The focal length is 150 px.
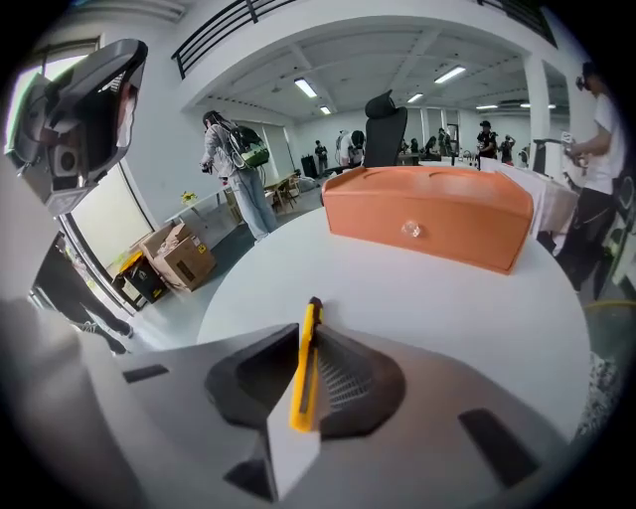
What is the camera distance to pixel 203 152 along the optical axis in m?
1.872

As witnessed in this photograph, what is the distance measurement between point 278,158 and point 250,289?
5.344 metres

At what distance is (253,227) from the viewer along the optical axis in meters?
1.604

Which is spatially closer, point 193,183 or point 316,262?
point 316,262

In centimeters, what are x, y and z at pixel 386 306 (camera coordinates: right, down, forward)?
(6.3, 4.6, 11.8)

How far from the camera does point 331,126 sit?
3.997m

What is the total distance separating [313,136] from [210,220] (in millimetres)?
4440

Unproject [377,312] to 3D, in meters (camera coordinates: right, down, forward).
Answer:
(0.055, 0.050, 0.116)

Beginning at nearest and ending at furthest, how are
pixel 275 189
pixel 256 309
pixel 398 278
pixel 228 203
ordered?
pixel 398 278 → pixel 256 309 → pixel 228 203 → pixel 275 189

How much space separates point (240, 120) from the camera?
2687 mm

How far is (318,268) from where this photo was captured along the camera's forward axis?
0.599 ft

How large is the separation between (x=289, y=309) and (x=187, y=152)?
112.87 inches

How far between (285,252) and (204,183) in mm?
2712

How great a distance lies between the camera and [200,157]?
184.3 cm

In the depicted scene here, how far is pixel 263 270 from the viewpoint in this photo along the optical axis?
211mm

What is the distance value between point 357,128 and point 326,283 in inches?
220.65

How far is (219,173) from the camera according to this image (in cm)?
119.9

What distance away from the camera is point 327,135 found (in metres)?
4.238

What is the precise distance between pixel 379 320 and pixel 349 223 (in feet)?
0.440

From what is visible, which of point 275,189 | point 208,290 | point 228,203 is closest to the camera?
point 208,290

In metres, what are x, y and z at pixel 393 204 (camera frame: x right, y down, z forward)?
(0.087, -0.053, 0.145)

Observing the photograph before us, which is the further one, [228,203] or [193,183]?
[228,203]

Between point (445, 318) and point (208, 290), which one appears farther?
point (208, 290)
